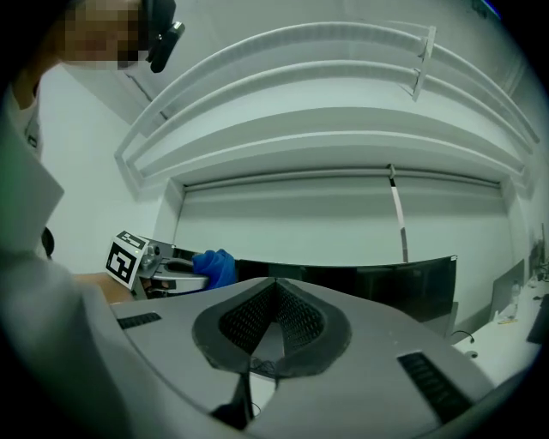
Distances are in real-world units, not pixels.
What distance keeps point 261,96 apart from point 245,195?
665 millimetres

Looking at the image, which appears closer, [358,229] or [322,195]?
[358,229]

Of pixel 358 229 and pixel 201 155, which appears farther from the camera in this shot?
pixel 201 155

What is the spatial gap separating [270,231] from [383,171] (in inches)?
33.42

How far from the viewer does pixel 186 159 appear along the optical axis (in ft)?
3.523

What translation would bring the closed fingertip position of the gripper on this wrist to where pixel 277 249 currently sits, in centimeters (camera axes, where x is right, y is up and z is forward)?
(2.0, -14.6, 66.0)

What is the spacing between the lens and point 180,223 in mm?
1096

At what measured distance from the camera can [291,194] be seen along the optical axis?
2.803 feet

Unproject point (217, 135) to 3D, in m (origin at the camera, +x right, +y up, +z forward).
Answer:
(-0.435, 0.611, 0.834)

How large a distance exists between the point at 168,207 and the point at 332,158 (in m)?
1.431

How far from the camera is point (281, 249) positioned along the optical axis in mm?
760

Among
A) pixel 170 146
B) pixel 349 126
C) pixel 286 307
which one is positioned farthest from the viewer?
pixel 170 146

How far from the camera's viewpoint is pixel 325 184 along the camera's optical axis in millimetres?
806

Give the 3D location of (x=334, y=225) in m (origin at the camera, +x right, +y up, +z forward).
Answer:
(0.347, -0.057, 0.713)

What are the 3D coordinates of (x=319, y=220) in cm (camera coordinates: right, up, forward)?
(26.4, -2.8, 74.9)

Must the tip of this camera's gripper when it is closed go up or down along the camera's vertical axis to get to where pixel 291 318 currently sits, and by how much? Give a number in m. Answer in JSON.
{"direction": "down", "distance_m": 0.022}

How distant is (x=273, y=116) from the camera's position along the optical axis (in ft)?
2.272

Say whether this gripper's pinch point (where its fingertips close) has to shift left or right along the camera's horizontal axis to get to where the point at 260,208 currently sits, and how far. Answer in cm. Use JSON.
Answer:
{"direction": "left", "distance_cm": 9.6}

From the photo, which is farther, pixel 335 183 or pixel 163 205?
pixel 163 205

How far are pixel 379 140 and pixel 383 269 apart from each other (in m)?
0.731

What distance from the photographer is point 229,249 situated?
2.820 ft

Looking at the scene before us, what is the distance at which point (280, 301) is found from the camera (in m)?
0.096

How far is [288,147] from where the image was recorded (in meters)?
0.706

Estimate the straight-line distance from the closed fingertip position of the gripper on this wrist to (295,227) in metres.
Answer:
0.682

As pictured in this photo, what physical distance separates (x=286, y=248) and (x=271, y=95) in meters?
0.905

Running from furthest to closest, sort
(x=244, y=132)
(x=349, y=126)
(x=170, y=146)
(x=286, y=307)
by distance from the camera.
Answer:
(x=170, y=146), (x=244, y=132), (x=349, y=126), (x=286, y=307)

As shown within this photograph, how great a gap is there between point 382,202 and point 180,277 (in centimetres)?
97.2
